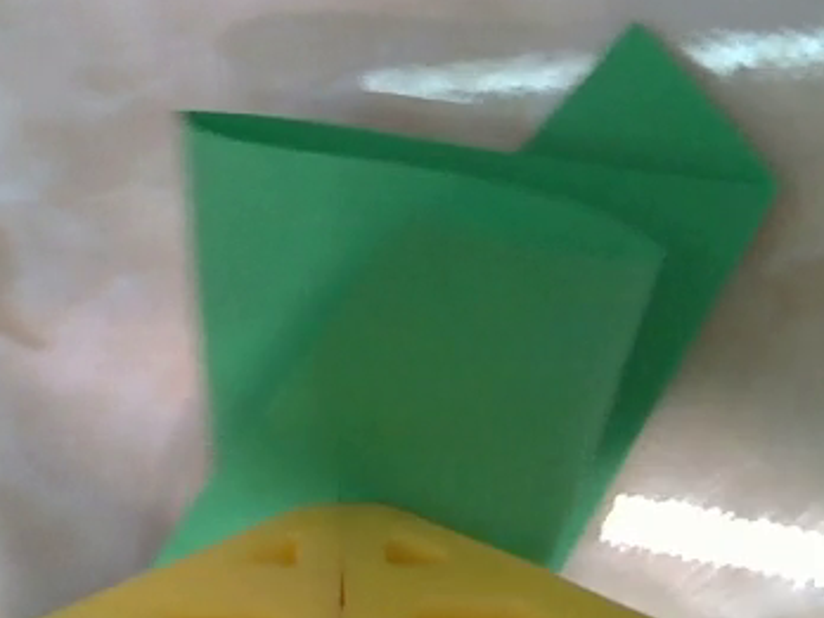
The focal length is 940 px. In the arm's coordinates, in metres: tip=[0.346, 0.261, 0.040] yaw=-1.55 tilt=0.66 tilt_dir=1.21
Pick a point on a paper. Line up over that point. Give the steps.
Paper: at (436, 309)
Going straight down, the gripper lands at: (490, 431)
Error right in the picture: about 0.009 m (measured in the arm's xy plane; from this camera angle, the point appears left of the landing spot)
Error up in the picture: about 0.028 m
Picture right, in the arm's axes = (cos(yaw), sin(yaw)) = (cos(-1.55), sin(-1.55)) = (0.021, -1.000)
Picture up, in the arm's axes = (-sin(yaw), cos(yaw)) = (1.000, 0.021)
Move = error right * picture right + error up * picture up = 0.009 * (0.021, -1.000) + 0.028 * (1.000, 0.021) = (0.028, -0.008) m
Goal = tip + move = (0.346, 0.261) + (0.028, -0.008) = (0.374, 0.253) m
Distance to move = sqrt(0.028^2 + (-0.008)^2) = 0.029 m
Already lined up (within 0.02 m)? 0.029 >= 0.02, so no
